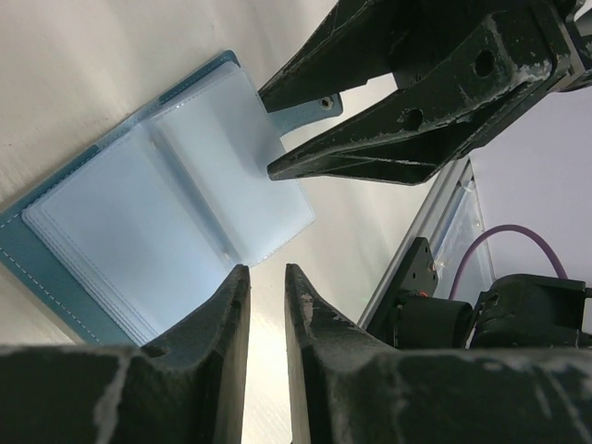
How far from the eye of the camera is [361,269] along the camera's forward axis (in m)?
0.347

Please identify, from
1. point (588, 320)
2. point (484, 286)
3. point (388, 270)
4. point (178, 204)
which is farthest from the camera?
point (484, 286)

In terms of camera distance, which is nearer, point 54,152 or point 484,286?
point 54,152

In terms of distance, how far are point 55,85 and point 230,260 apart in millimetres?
115

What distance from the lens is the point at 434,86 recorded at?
0.142 metres

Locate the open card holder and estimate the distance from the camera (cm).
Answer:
(151, 214), 17.9 cm

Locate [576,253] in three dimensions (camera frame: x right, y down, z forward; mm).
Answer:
(407, 47, 602)

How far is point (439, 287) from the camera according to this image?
1.578ft

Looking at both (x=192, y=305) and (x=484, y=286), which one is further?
(x=484, y=286)

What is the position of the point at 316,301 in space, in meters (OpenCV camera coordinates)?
(0.005, 0.021, 0.106)

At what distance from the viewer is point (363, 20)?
0.165 metres

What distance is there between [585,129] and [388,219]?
11.77 inches

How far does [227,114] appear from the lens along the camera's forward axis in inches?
7.64

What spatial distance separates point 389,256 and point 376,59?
229 mm

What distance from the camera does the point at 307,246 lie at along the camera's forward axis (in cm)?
28.6

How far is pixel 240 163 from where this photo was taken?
0.667 ft

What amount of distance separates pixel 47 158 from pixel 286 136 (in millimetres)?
148

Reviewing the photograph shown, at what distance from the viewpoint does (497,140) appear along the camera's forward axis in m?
0.553
